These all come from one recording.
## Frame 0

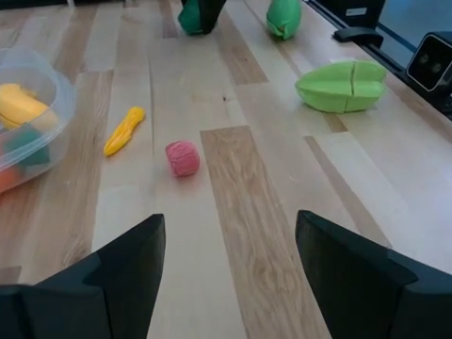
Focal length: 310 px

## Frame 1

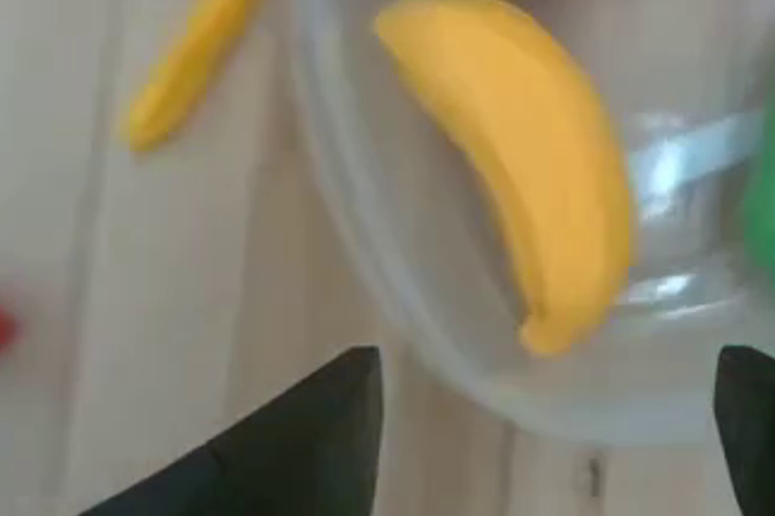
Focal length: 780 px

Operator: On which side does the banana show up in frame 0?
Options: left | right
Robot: left
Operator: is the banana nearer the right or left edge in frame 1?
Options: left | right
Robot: right
